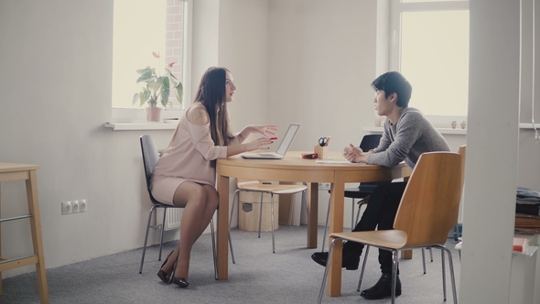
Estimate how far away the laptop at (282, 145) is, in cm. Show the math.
Opposite edges: (245, 159), (300, 125)
True span ≈ 38.7 cm
Span in pixels = √((300 − 245)² + (159 − 125)²) = 65 px
Focal length ≈ 600 px
Distance from the camera = focal length × true span ÷ span in pixels = 600 × 38.7 ÷ 65 = 357.2 cm
